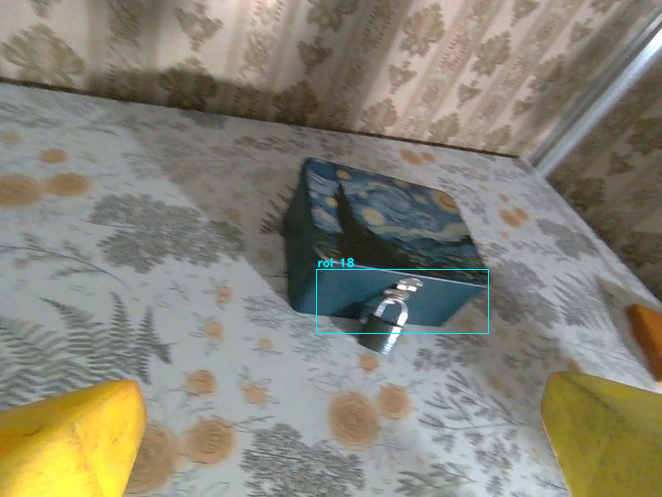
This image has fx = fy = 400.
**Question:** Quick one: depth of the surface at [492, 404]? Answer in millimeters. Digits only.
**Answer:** 369

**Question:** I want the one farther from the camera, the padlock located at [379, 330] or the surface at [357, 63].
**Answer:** surface at [357, 63]

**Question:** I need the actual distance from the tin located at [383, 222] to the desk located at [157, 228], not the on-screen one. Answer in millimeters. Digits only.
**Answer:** 200

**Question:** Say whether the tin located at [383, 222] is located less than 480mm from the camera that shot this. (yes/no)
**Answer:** yes

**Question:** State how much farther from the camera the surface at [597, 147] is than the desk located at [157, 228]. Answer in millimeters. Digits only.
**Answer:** 414

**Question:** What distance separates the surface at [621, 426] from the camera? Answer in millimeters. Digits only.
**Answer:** 69

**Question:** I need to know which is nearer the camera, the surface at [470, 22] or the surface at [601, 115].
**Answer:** surface at [470, 22]

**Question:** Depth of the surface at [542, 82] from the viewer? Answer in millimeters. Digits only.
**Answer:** 694

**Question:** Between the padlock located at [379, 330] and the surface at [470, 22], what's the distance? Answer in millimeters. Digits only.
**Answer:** 461

